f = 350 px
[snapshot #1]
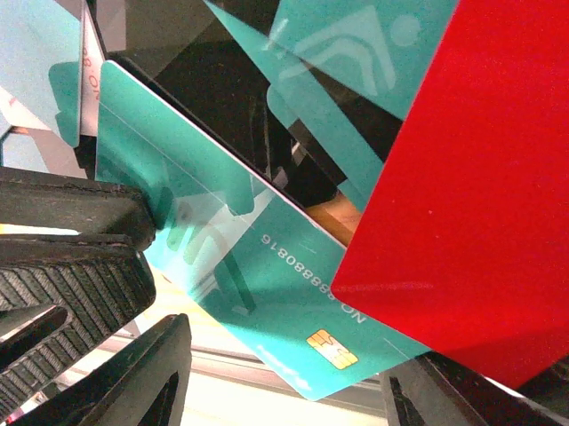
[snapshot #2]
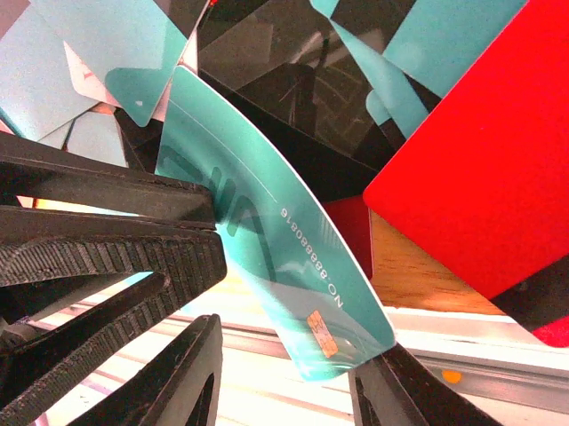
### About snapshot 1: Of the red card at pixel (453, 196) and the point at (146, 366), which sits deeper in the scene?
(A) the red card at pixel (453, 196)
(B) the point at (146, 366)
B

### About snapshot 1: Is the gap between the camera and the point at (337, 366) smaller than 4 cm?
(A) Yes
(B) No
B

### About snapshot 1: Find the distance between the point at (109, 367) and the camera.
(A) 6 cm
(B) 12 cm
A

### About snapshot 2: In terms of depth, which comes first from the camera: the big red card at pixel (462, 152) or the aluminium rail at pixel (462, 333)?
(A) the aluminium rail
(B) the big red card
B

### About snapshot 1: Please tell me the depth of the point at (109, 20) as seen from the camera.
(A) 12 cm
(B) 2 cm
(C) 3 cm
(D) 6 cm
D

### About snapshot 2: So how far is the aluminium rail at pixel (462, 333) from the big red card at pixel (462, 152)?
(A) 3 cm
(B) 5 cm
B

